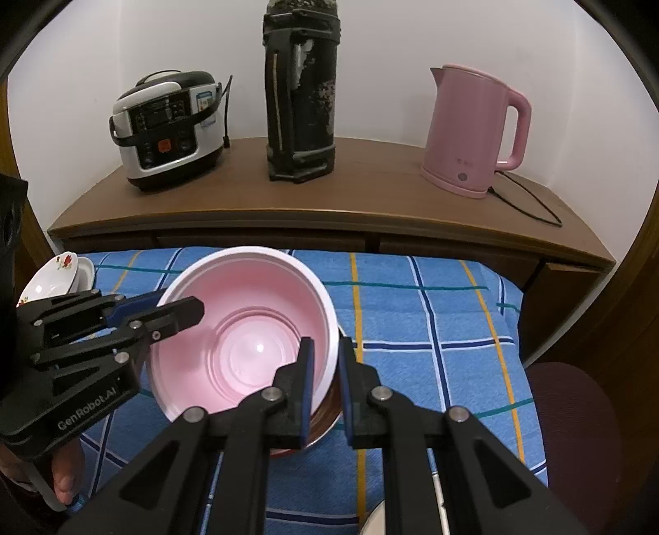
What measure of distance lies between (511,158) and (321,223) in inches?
15.41

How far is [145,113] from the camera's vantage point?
256 millimetres

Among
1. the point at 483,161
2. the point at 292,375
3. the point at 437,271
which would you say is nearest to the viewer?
the point at 292,375

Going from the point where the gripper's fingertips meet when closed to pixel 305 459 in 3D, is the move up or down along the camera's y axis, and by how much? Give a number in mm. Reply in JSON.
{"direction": "down", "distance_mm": 100}

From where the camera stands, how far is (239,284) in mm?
170

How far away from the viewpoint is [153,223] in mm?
320

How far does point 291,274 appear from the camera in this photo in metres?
0.154

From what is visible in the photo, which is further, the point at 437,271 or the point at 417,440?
the point at 437,271

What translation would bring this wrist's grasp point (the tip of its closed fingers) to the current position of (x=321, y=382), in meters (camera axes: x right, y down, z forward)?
(-0.001, 0.012, -0.016)

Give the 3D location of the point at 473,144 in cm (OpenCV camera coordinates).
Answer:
(25.2, -22.8, 31.6)

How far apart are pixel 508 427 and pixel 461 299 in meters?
0.162

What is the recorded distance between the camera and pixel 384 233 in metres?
0.337

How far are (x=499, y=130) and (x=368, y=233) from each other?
31.3 cm

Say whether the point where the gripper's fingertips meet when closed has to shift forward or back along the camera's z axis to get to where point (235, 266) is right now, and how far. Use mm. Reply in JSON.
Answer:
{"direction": "forward", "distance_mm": 32}

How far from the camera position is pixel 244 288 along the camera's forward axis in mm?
173

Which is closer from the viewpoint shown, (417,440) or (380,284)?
(417,440)

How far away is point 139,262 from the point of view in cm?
29.9

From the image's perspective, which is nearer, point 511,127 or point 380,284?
point 380,284

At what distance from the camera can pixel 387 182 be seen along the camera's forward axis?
38.6 cm

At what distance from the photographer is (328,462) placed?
0.156 metres

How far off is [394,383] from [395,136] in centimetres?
62.2

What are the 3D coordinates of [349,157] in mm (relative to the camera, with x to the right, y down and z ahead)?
(55, -254, 468)

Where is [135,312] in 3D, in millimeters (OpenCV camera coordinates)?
(-115, 19, 124)

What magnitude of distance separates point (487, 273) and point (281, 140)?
35.5 centimetres

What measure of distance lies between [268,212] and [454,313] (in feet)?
0.851

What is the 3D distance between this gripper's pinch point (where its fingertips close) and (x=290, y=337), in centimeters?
5.0

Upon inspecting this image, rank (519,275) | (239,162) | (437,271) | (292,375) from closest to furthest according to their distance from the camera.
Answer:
1. (292,375)
2. (437,271)
3. (519,275)
4. (239,162)
